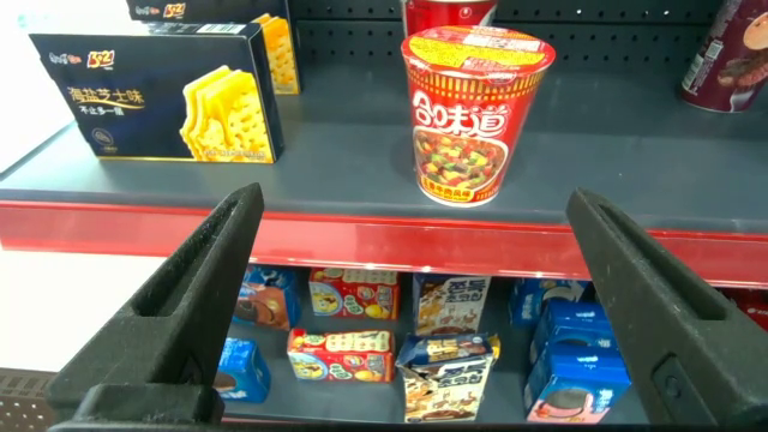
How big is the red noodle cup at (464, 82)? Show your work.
True size ≈ 12.2 cm
Edge pixels: (420, 187), (489, 26)
Apparent size = √((489 − 420)² + (187 − 26)²) = 175 px
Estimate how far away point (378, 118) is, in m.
0.387
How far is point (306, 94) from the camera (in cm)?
42.7
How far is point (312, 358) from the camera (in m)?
0.554
